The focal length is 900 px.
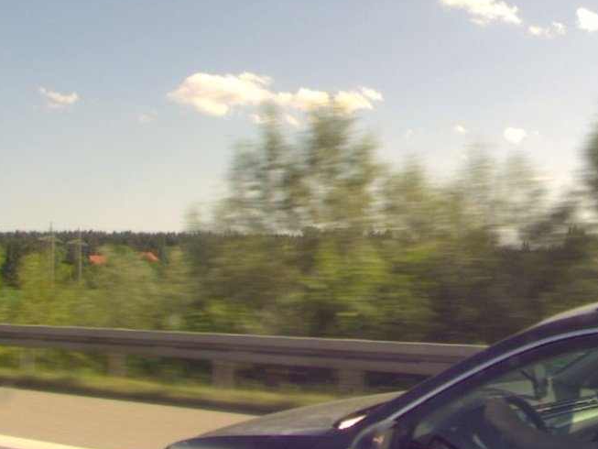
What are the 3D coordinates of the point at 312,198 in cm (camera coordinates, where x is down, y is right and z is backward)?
(-54, 36, -1972)

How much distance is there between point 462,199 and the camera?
15.5 m

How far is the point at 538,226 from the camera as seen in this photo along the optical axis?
15.7m

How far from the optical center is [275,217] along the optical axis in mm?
17801

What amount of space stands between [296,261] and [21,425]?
1071 cm

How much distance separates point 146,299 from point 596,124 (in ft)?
40.3

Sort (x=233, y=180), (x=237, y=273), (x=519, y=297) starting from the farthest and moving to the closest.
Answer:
(x=237, y=273) → (x=233, y=180) → (x=519, y=297)

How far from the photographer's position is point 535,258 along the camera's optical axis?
15.1m

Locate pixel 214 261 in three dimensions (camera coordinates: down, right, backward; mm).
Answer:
(714, -1608, -18454)

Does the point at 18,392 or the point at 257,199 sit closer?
the point at 18,392

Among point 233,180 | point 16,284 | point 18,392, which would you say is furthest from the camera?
point 16,284

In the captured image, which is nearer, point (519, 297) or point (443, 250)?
point (519, 297)

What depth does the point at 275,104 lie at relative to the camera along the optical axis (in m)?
18.0

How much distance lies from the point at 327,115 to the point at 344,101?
17.8 inches

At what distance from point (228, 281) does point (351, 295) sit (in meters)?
4.88

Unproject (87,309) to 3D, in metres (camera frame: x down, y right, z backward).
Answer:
(2.01, -5.05, -23.16)

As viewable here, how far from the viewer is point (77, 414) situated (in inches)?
387

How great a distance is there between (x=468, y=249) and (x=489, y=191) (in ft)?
3.79

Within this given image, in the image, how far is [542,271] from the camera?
16548 mm

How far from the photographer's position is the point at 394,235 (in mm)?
15990

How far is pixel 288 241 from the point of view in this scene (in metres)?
20.2

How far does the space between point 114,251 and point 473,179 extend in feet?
36.2

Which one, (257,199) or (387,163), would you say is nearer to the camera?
(257,199)
